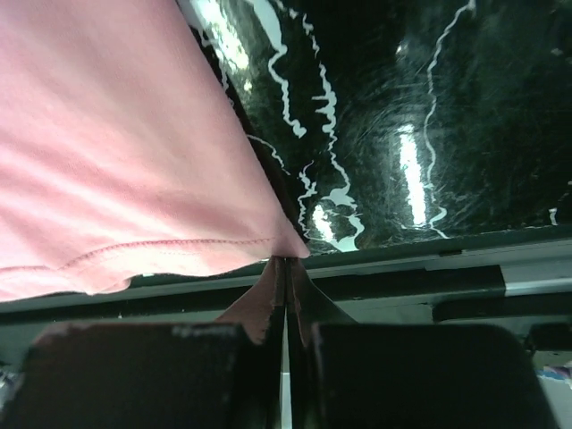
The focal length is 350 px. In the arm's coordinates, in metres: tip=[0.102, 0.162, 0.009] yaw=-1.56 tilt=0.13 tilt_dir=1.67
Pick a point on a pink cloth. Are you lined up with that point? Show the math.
Pink cloth: at (131, 174)
Where the gripper would land: (286, 257)
Gap right in the image ≈ -0.049 m
Gap up in the image ≈ 0.049 m
Image right, in the arm's axes = (cos(yaw), sin(yaw)) = (cos(-1.56), sin(-1.56)) = (0.011, -1.000)
Image up, in the arm's axes = (-sin(yaw), cos(yaw)) = (1.000, 0.011)
Move = gap right × image right + gap up × image up = -0.049 × (0.011, -1.000) + 0.049 × (1.000, 0.011) = (0.048, 0.050) m
Goal = tip + move = (0.102, 0.162) + (0.048, 0.050) = (0.150, 0.212) m
Length of the move = √(0.048² + 0.050²) = 0.069 m
Lined up (within 0.02 m)? 0.069 ≥ 0.02, so no
